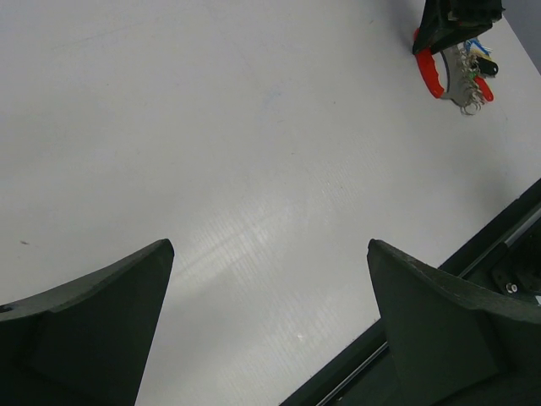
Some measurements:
1. Which would the camera see as farther away: point <286, 365> or point <17, 245>?
point <286, 365>
2. depth of point <292, 302>
I need it in meters.
0.370
3. Relative to the camera, is point <198, 369> nearer than point <315, 106>? Answer yes or no.
yes
4. Tell me the distance from the viewpoint to point <462, 183>. I need it in meters.
0.478
5. From point <462, 183>, how far is point <17, 245> in meters?
0.546
6. Measure how far point <198, 369> and point <286, 365> are from each other. I need it in meters.
0.093
